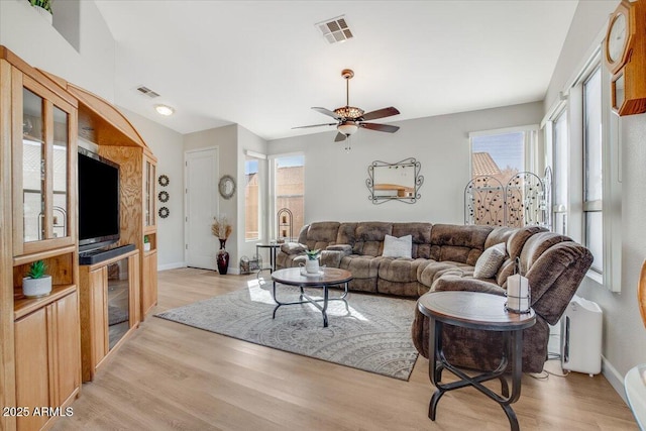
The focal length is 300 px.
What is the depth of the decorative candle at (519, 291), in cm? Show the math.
Endpoints: (518, 273), (517, 312)
True span ≈ 21.5 cm
Span in pixels = √((518 - 517)² + (312 - 273)²) = 39 px
Distance = focal length · true span / span in pixels = 300 · 21.5 / 39 = 165.4 cm
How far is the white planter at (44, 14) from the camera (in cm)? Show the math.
Endpoints: (33, 6), (51, 24)
True span ≈ 20.6 cm
Span in pixels = √((51 - 33)² + (24 - 6)²) = 25 px
Distance = focal length · true span / span in pixels = 300 · 20.6 / 25 = 247.2 cm
